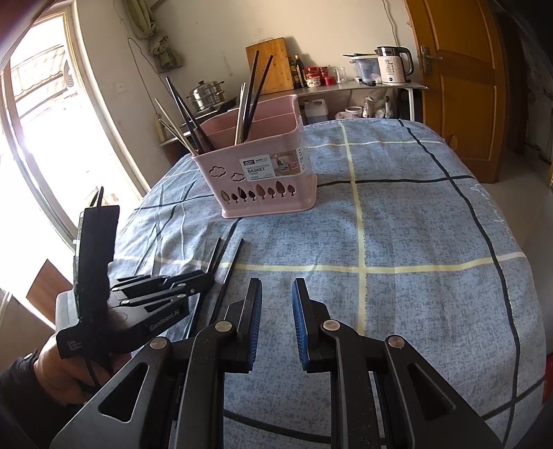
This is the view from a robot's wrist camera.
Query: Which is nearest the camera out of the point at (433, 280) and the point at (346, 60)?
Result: the point at (433, 280)
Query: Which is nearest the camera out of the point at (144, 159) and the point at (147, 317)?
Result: the point at (147, 317)
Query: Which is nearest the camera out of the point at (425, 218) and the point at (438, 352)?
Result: the point at (438, 352)
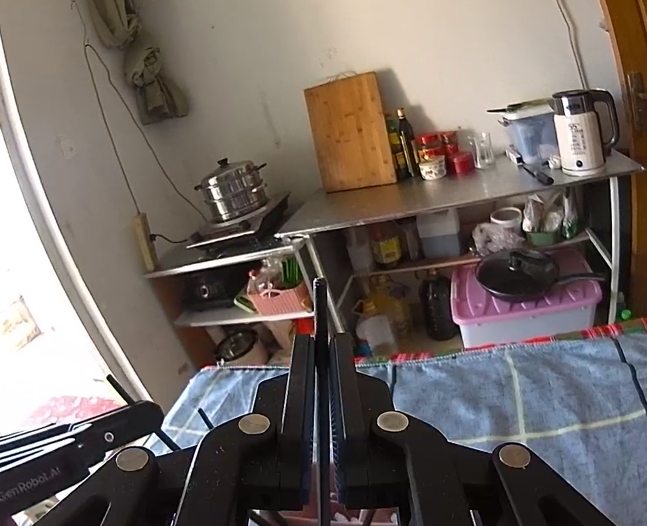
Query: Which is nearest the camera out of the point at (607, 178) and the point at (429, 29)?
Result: the point at (607, 178)
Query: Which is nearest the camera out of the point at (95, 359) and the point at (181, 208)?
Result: the point at (95, 359)
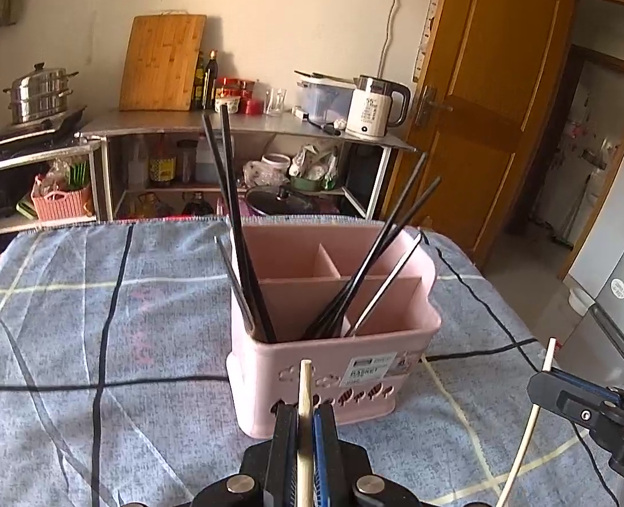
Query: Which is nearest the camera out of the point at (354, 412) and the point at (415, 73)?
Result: the point at (354, 412)
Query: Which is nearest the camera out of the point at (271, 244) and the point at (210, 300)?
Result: the point at (271, 244)
